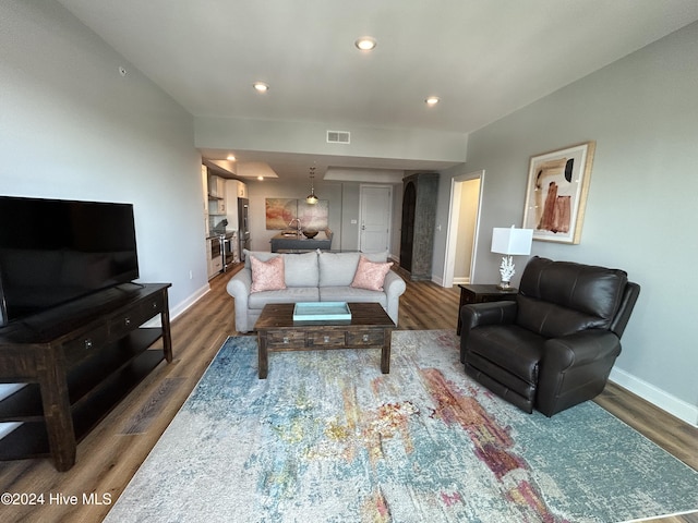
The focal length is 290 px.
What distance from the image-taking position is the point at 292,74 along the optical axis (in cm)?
282

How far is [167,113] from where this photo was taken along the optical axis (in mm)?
3402

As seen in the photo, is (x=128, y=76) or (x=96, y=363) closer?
(x=96, y=363)

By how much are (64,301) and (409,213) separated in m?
5.73

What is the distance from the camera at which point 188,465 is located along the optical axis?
1532 millimetres

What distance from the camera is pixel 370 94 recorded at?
3223mm

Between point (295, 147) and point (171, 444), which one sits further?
point (295, 147)

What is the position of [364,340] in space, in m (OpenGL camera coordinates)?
(0.13, -0.66, -2.41)

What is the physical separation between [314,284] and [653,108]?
11.2 feet

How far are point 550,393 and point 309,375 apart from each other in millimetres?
1734

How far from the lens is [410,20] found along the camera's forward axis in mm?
2006

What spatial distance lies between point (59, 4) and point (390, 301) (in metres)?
3.54

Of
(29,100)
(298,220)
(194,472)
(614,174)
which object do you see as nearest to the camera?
(194,472)

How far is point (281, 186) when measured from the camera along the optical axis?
8453 mm

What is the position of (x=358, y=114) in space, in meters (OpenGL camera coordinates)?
(0.12, 1.97, -3.89)

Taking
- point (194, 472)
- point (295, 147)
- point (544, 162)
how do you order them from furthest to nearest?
1. point (295, 147)
2. point (544, 162)
3. point (194, 472)

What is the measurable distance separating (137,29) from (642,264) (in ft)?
14.2

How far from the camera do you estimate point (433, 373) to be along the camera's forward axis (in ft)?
8.27

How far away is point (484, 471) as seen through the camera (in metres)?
1.56

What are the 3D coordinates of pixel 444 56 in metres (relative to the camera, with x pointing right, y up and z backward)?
(0.80, 1.73, -2.43)

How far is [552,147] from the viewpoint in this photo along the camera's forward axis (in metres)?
3.10

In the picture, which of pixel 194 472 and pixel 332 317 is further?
pixel 332 317

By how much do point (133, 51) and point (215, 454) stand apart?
10.6ft
